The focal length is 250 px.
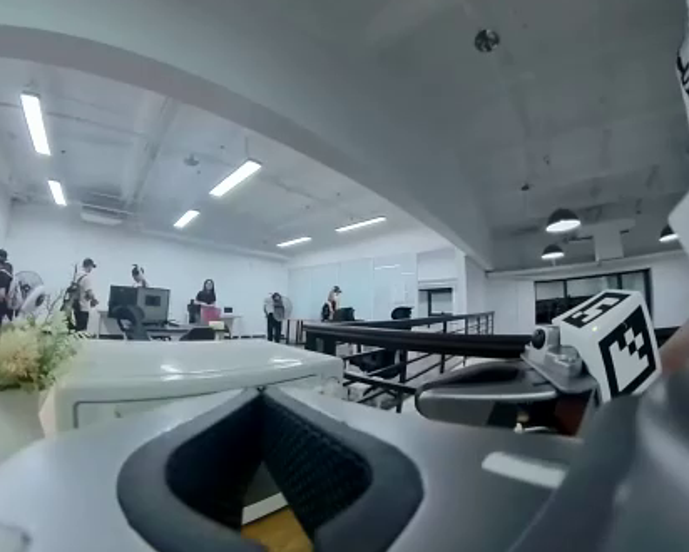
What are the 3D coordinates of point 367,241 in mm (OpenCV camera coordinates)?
(594, -878, 6627)

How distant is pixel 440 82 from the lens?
2.495 meters

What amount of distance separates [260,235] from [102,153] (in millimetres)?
3864

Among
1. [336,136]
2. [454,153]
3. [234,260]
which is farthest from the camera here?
[234,260]

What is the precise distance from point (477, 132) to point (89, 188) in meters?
7.143

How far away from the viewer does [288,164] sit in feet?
13.062

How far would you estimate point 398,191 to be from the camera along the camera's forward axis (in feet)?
8.208

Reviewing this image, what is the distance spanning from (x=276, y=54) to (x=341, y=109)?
25.48 inches

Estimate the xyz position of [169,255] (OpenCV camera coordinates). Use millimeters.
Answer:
(-3967, -475, 4808)

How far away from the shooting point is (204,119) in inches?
101.00

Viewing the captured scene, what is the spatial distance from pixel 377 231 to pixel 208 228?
4.217 m

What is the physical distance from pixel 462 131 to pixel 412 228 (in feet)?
10.250

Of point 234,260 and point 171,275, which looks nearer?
point 171,275

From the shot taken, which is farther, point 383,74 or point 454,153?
point 454,153

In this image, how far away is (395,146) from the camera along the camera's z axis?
2432mm

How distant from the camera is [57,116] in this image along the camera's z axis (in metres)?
1.423

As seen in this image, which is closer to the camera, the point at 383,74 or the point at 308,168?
the point at 383,74

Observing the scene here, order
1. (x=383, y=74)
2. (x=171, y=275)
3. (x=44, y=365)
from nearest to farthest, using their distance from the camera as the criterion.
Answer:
1. (x=44, y=365)
2. (x=383, y=74)
3. (x=171, y=275)

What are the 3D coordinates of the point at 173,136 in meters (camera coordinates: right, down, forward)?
(-2.320, -2.051, 2.704)

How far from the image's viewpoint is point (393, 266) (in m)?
6.377

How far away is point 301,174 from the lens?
4.356 metres

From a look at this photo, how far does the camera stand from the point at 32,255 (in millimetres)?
2369

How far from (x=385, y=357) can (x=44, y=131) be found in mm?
4718
